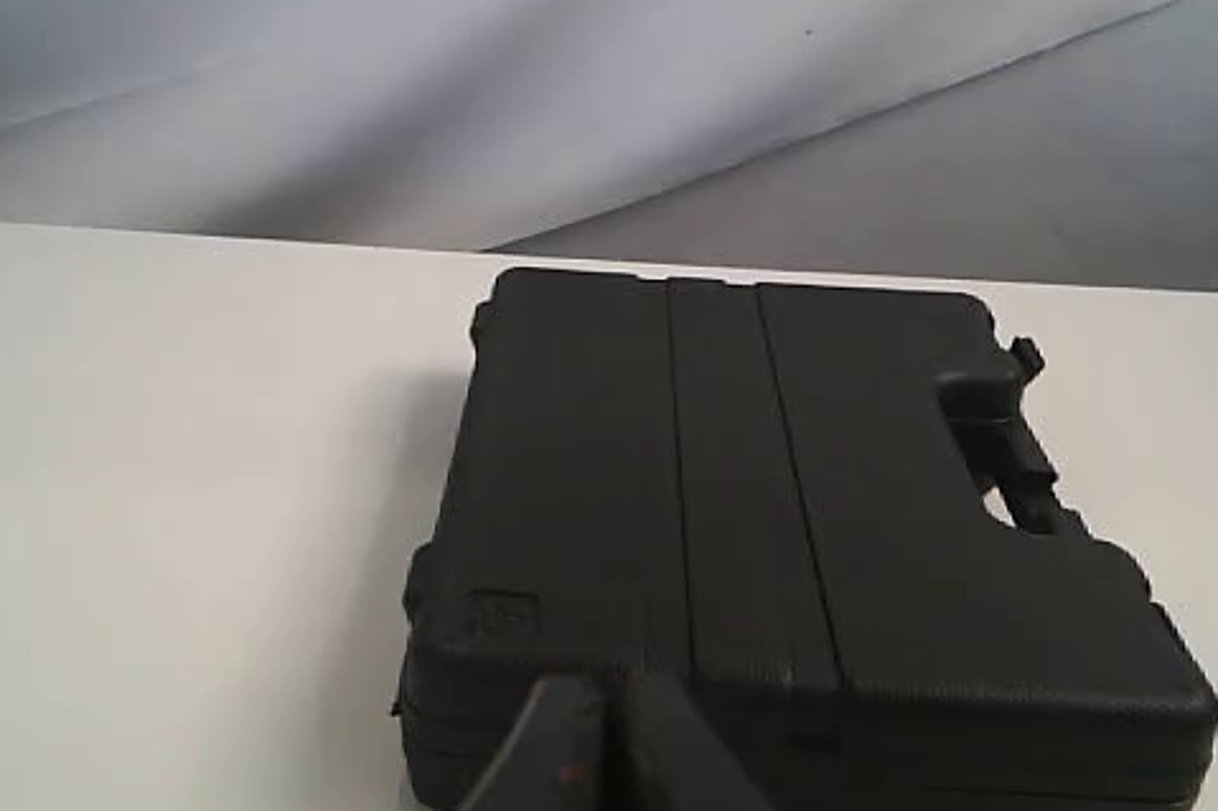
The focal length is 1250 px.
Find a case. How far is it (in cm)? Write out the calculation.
Position in the image: (715, 486)
Edges: (436, 528), (1148, 589)
Size in pixels = √((1148 - 436)² + (589 - 528)²) = 715 px
True size ≈ 21.0 cm
Distance = focal length × true size / size in pixels = 1250 × 21.0 / 715 = 36.7 cm
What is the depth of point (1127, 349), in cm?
62.9
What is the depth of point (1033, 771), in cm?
32.6
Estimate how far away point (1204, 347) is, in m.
0.637
